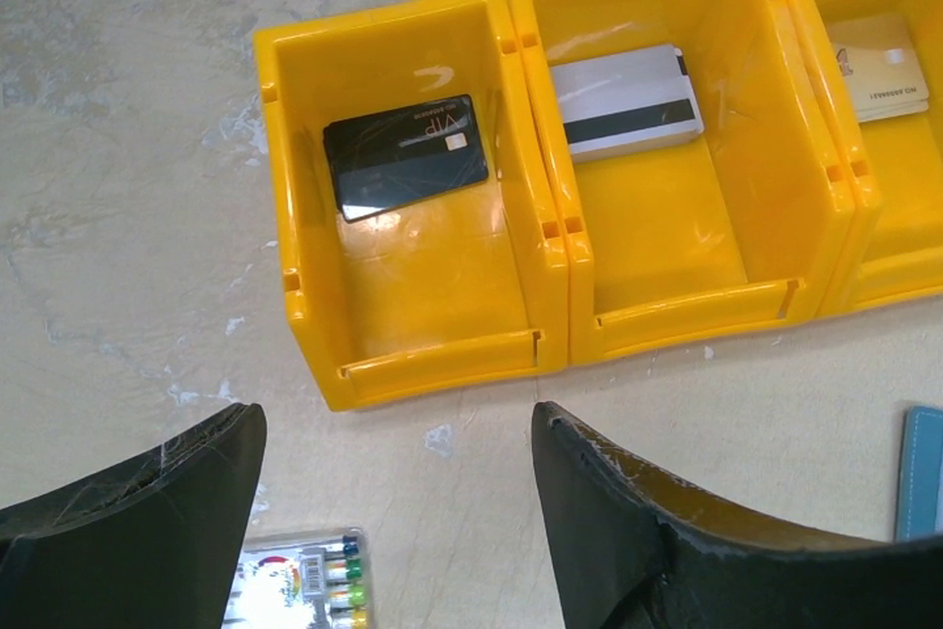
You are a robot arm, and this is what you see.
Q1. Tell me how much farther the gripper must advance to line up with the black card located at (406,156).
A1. Around 8.1 inches.

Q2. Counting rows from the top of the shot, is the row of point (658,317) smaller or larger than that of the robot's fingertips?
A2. Smaller.

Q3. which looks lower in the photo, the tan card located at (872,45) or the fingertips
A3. The fingertips.

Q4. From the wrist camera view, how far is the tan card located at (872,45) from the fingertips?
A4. Around 13.8 inches.

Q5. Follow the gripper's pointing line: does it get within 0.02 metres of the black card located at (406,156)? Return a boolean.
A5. False

